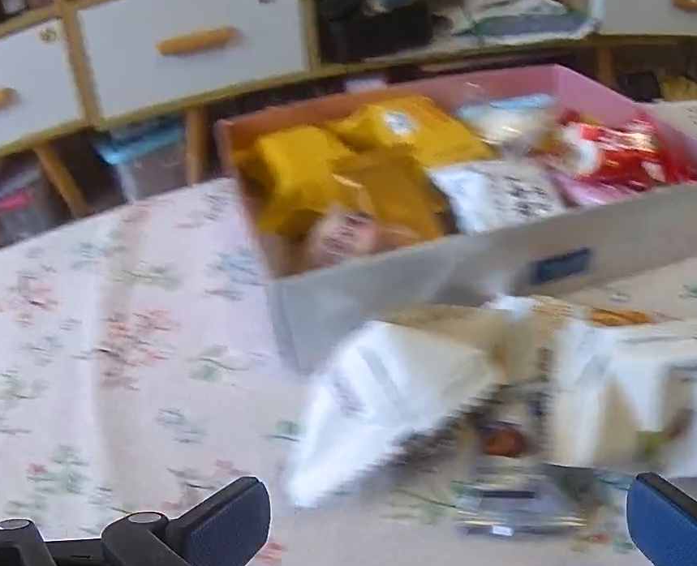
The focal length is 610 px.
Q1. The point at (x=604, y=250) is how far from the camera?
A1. Its depth is about 26.1 cm.

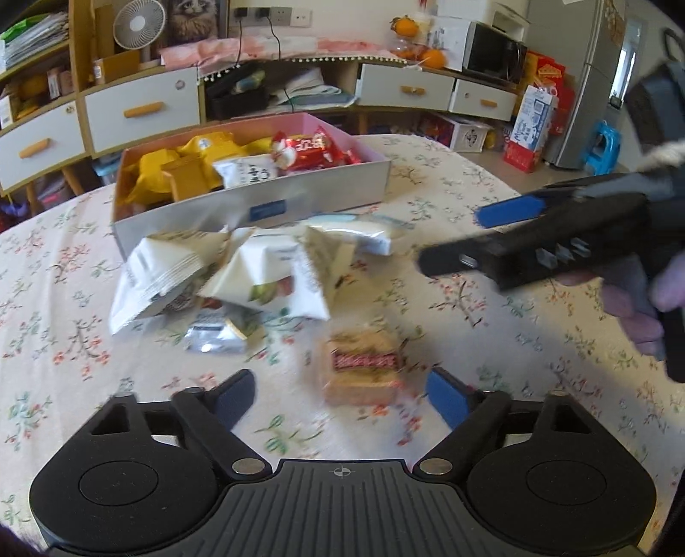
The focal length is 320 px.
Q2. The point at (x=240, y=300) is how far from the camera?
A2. Its depth is about 17.5 cm.

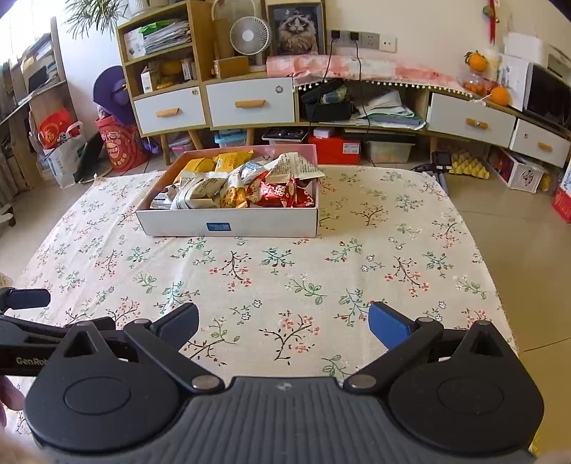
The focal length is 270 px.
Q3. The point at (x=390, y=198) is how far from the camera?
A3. Its depth is about 39.2 cm.

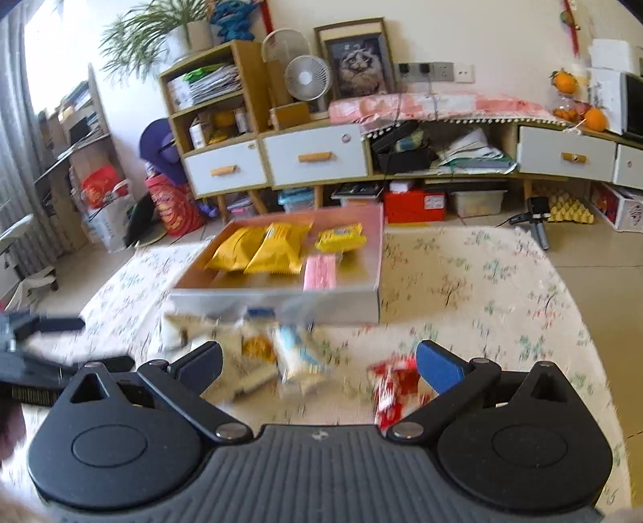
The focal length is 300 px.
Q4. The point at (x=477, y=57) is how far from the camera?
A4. Its depth is about 84.9 cm.

